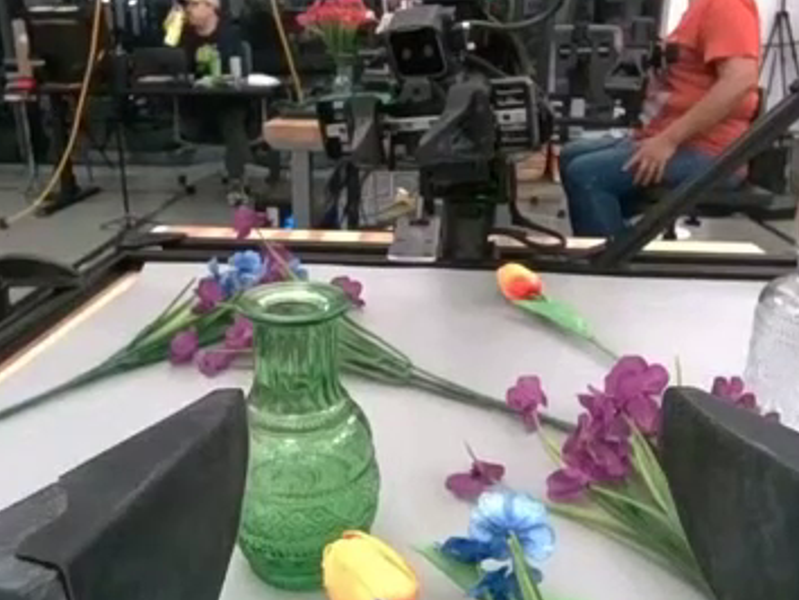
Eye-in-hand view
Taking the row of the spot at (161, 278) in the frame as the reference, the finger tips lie below it.
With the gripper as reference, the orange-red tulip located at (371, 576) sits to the left.
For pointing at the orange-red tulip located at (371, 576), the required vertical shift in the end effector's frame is down.
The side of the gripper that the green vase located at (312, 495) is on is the left.
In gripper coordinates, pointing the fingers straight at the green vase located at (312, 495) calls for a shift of 42 millimeters to the left and 128 millimeters down.
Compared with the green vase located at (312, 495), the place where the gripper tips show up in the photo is higher.
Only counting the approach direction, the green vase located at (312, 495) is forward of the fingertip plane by 165 millimeters.
